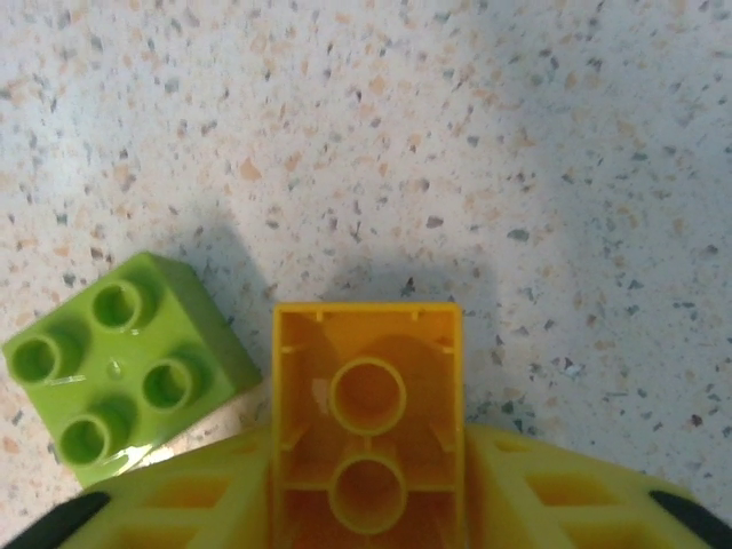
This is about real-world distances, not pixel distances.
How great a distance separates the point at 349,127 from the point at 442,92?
23 millimetres

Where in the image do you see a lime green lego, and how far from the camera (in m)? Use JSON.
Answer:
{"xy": [114, 366], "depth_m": 0.078}

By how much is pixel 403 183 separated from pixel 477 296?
3.0cm

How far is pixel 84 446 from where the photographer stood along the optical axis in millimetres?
77

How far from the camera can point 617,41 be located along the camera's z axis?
102mm

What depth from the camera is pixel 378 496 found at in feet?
0.263

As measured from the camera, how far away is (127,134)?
0.103 metres

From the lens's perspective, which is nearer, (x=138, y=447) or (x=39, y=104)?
(x=138, y=447)

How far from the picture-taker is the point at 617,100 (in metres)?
0.101

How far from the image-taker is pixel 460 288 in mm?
98

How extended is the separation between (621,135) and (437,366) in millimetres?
68

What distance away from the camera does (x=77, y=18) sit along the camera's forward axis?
10.5 centimetres

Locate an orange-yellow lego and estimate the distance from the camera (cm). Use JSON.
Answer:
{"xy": [366, 400], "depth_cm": 8.3}

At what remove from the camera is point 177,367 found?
0.077m

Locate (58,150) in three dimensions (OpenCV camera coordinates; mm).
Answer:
(-71, -30, 103)

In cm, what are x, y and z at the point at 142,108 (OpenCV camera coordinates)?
(-5.2, -4.0, 10.3)

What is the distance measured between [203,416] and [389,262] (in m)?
0.048

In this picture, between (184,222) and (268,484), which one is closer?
(268,484)
